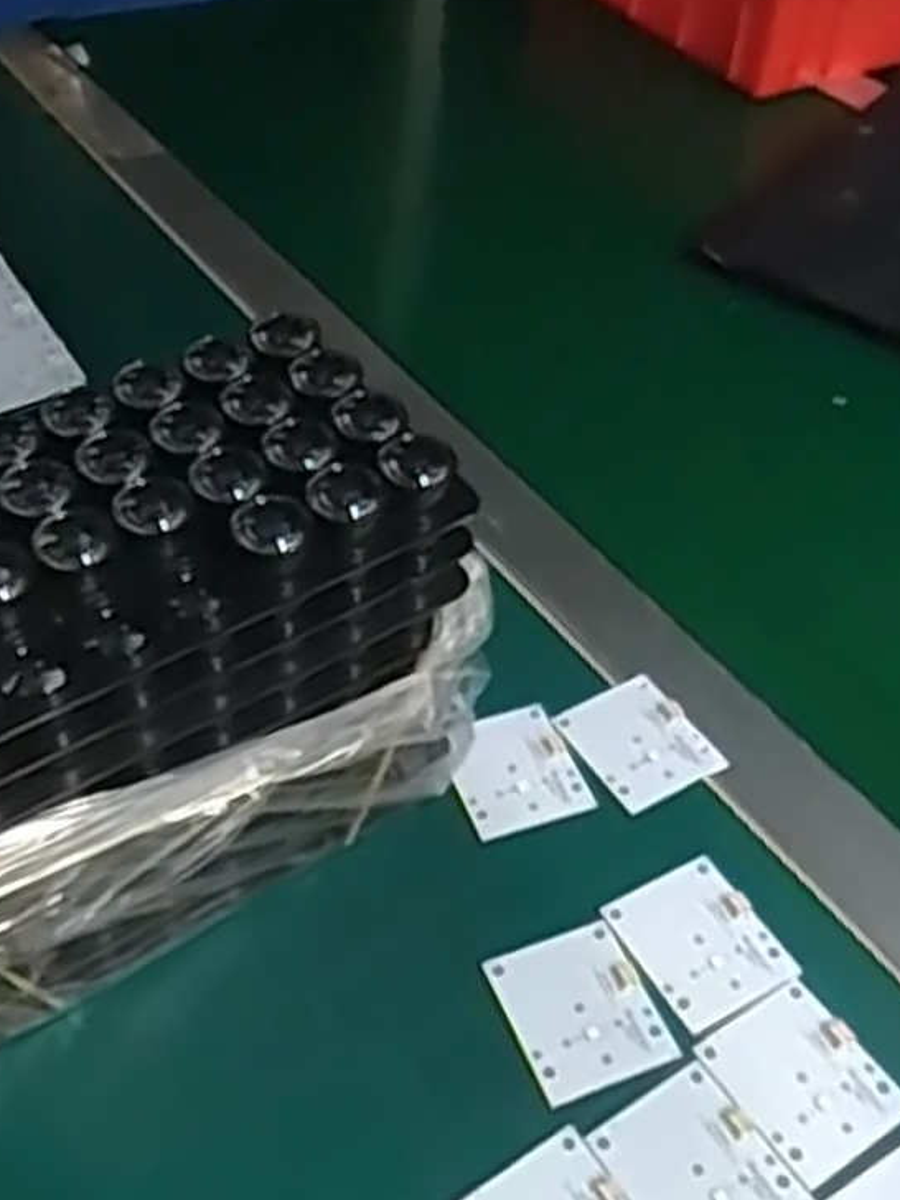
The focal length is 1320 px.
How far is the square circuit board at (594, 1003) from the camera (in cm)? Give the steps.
Edges: (547, 939), (617, 1084)
True size: about 5.0 cm
Apparent size = sqrt((617 - 547)^2 + (1084 - 939)^2) = 161 px
Distance from the camera = focal length * true size / apparent size = 1320 * 5.0 / 161 = 41.0 cm
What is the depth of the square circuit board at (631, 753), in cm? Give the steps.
Edges: (555, 718), (728, 765)
True size: about 6.6 cm
Apparent size = sqrt((728 - 555)^2 + (765 - 718)^2) = 179 px
Distance from the camera = focal length * true size / apparent size = 1320 * 6.6 / 179 = 48.7 cm
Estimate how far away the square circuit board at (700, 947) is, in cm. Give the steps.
Edges: (654, 879), (748, 1006)
True size: about 5.1 cm
Apparent size = sqrt((748 - 654)^2 + (1006 - 879)^2) = 158 px
Distance from the camera = focal length * true size / apparent size = 1320 * 5.1 / 158 = 42.6 cm
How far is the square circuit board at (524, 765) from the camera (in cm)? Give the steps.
Edges: (456, 791), (571, 753)
True size: about 4.3 cm
Apparent size = sqrt((571 - 456)^2 + (791 - 753)^2) = 121 px
Distance from the camera = focal length * true size / apparent size = 1320 * 4.3 / 121 = 46.9 cm
